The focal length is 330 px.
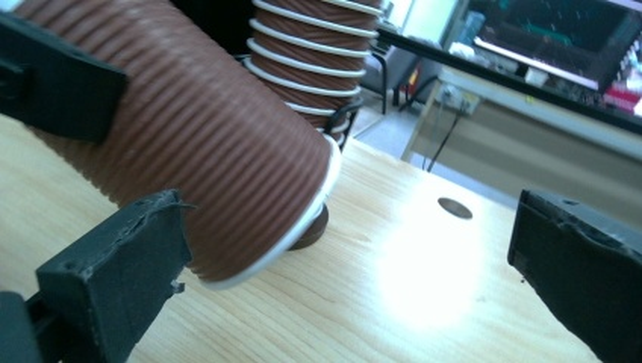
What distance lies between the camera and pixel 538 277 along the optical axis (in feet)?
0.259

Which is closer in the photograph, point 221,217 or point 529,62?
point 221,217

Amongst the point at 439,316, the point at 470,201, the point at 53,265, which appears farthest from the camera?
the point at 470,201

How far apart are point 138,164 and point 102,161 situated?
1.2 centimetres

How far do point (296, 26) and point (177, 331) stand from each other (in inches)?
7.77

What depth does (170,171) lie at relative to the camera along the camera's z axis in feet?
0.341

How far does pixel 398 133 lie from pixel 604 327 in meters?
2.990

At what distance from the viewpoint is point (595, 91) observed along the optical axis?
62.63 inches

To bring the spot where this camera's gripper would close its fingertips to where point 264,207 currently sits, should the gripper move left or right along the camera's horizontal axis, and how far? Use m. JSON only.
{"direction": "left", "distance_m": 0.028}

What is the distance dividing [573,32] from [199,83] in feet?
6.733

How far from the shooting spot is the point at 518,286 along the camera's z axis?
33.2 cm

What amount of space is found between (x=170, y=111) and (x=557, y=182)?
5.516 feet

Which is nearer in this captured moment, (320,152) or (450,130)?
(320,152)

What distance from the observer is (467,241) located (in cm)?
37.9

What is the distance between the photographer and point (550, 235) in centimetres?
7.4

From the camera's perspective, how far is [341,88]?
0.224 meters

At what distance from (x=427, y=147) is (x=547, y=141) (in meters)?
0.481

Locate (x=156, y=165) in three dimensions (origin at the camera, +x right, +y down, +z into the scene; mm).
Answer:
(-51, -5, 103)

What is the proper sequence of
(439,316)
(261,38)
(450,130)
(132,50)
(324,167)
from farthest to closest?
(450,130) → (439,316) → (261,38) → (324,167) → (132,50)

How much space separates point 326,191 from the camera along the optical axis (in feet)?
0.405

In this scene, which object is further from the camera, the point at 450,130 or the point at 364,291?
the point at 450,130

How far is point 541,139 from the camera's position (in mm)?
1370

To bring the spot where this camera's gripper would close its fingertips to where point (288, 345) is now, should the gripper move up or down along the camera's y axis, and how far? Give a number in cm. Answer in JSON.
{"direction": "down", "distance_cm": 9.5}

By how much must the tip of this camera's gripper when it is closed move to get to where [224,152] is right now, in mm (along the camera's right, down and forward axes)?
(-39, -18, -7)

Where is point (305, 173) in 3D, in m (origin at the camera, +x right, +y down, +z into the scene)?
(-0.005, -0.003, 0.119)

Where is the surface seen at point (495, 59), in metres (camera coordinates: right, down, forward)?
(0.904, -0.629, 1.673)

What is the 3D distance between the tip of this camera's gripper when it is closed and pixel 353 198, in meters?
0.275
